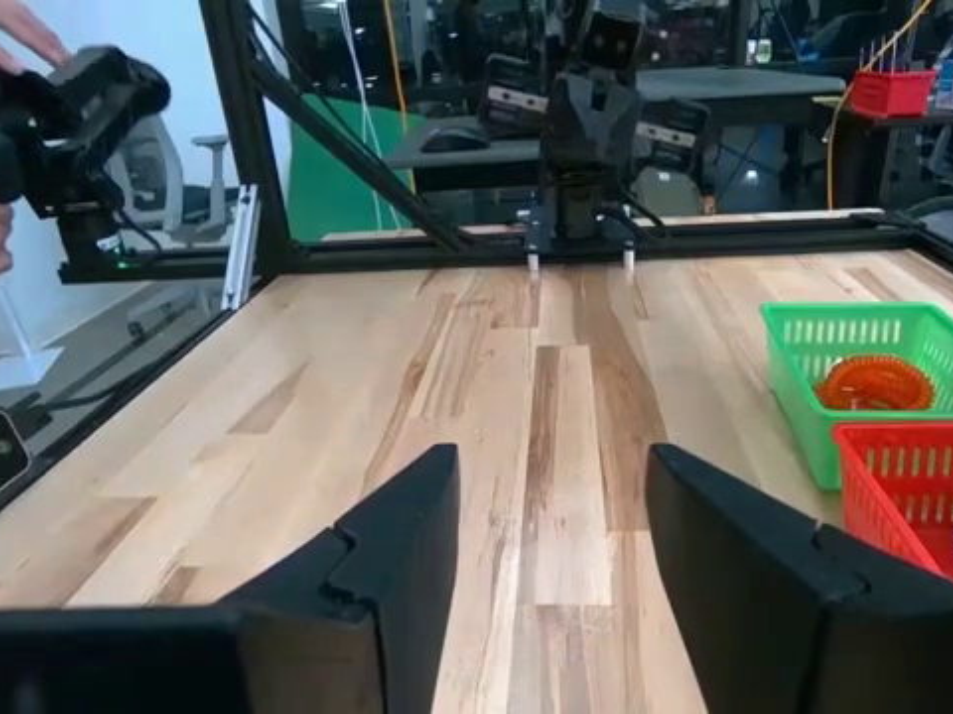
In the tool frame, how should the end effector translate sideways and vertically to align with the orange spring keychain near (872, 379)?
right 22.0 cm, down 9.4 cm
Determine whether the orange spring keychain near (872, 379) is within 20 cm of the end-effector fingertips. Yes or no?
no
